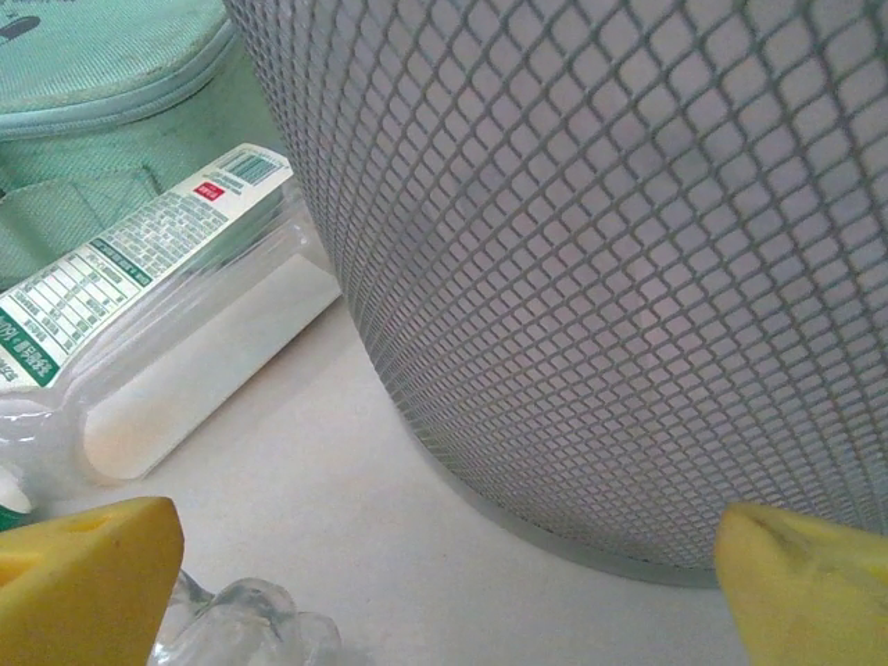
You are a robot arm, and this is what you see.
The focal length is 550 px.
I need the approach-axis distance from the fingertips to the green label seen at x=22, y=347. Answer in inches. 3 inches
What left-right shift would put the TCP in line with the green label seen at x=22, y=347? Answer in inches. left: 5 inches
